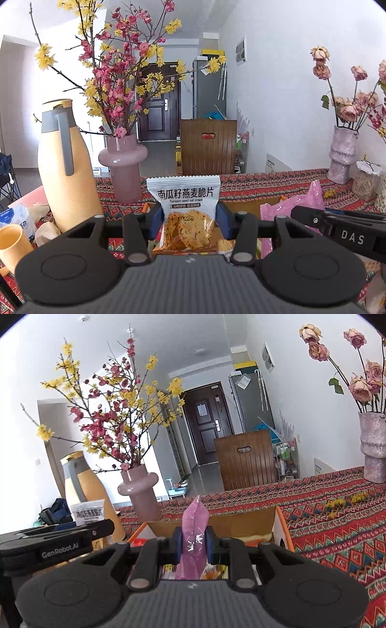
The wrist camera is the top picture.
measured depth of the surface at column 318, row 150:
0.91 m
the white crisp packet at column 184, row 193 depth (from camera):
0.14 m
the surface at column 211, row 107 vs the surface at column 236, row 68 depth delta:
0.72 m
